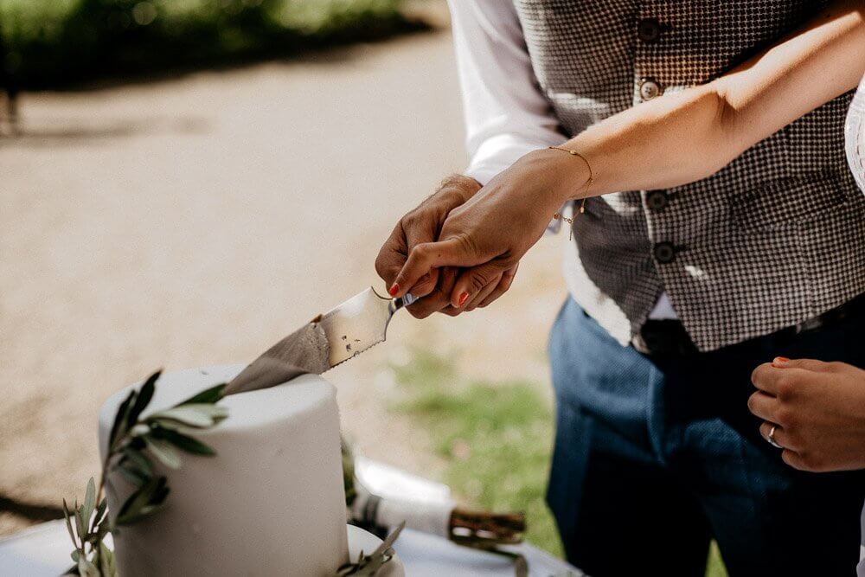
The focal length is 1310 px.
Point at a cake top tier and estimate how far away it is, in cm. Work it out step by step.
Position in the image: (234, 403)
Edges: (108, 398), (331, 396)
Size in the image = sqrt((331 - 108)**2 + (398 - 396)**2) = 223 px
Real size ~ 15.3 cm
Depth = focal length * real size / size in the image = 1310 * 15.3 / 223 = 89.9 cm
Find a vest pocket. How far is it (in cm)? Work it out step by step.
Position in the image: (788, 200)
Edges: (733, 214), (844, 184)
Size in the image = sqrt((844 - 733)**2 + (214 - 184)**2) = 115 px
Real size ~ 9.9 cm
Depth = focal length * real size / size in the image = 1310 * 9.9 / 115 = 112.8 cm
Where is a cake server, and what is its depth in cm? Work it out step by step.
Position in the image: (323, 341)
Edges: (225, 393), (412, 296)
Size in the image = sqrt((412 - 225)**2 + (393 - 296)**2) = 211 px
Real size ~ 15.1 cm
Depth = focal length * real size / size in the image = 1310 * 15.1 / 211 = 93.7 cm
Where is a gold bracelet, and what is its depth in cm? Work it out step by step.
Position in the image: (583, 189)
Edges: (572, 238), (578, 152)
Size in the image = sqrt((578 - 572)**2 + (238 - 152)**2) = 86 px
Real size ~ 6.9 cm
Depth = focal length * real size / size in the image = 1310 * 6.9 / 86 = 105.1 cm
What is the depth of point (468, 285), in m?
0.991
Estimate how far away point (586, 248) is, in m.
1.267
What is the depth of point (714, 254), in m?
1.167
